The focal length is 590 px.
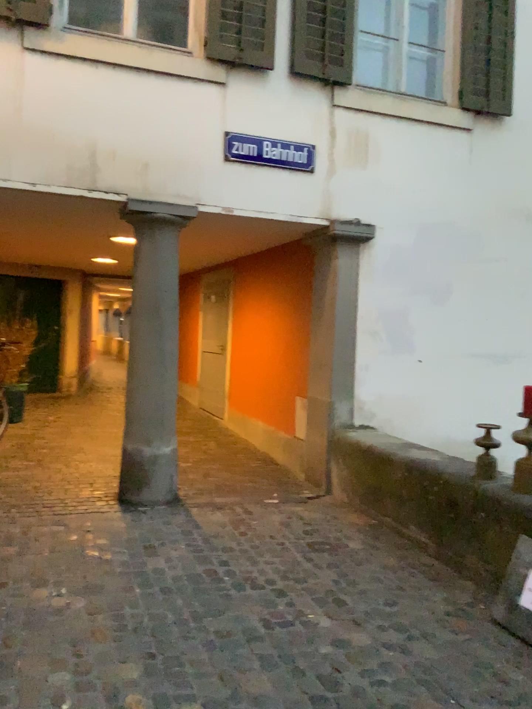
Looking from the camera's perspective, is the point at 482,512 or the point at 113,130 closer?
the point at 482,512

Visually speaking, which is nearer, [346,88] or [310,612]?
[310,612]

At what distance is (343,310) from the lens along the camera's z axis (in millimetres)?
4926

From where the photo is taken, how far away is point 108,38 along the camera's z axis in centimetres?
418

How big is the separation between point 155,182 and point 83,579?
269 cm

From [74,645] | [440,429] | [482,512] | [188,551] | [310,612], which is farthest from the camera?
[440,429]

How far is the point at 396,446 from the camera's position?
429cm

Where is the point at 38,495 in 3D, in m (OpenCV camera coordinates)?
(-1.69, 1.11, 4.39)

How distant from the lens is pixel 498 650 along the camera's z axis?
2.66 metres

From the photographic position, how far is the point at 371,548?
3.74 m

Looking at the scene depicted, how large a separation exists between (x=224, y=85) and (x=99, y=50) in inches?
36.2

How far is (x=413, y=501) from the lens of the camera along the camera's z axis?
12.9ft

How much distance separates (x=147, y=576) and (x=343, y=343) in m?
2.55

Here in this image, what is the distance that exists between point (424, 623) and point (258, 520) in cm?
154

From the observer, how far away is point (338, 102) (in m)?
4.81

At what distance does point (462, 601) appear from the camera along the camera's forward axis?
122 inches

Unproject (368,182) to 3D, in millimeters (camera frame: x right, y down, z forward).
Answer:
(861, -1363, 4883)

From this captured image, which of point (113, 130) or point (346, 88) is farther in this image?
point (346, 88)

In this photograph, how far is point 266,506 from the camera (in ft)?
14.5

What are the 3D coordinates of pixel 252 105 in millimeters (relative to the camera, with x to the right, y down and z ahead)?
(-99, -1870, 4547)

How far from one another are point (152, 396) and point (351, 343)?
1.72 metres

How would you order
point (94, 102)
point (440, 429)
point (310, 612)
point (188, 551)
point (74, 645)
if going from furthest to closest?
point (440, 429) > point (94, 102) > point (188, 551) > point (310, 612) > point (74, 645)

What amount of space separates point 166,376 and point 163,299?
579mm
